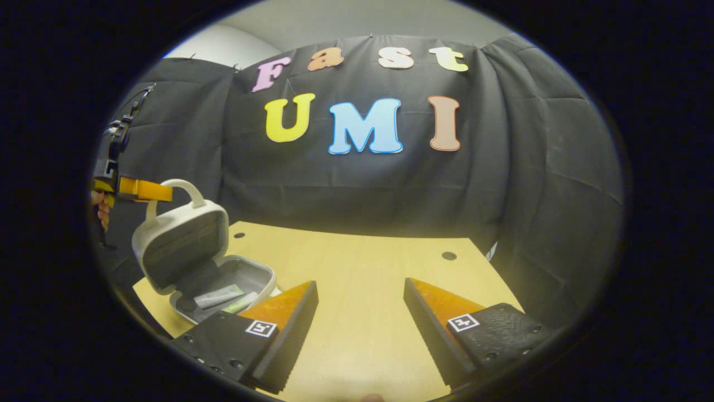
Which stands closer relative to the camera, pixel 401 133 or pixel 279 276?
pixel 279 276

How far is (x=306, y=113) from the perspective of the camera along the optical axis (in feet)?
2.58

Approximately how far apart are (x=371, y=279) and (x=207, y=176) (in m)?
1.25

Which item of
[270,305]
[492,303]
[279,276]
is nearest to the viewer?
[270,305]

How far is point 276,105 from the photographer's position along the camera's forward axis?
2.631 feet

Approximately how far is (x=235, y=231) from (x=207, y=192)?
57.8cm

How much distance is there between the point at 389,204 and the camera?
0.81 meters

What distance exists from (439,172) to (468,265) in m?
0.46

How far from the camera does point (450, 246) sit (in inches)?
23.47

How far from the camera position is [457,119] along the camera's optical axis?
25.08 inches

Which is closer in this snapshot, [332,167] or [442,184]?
[442,184]

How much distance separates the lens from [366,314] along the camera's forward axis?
1.086 ft

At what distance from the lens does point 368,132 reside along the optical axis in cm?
74.9

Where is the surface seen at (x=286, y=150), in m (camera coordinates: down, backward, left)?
(-0.334, -0.851, 0.379)

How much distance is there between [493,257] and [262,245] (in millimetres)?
1072

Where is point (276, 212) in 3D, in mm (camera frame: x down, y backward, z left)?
(41, -943, 465)

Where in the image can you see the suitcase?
(184, 245)

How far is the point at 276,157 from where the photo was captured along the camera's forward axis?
872 millimetres
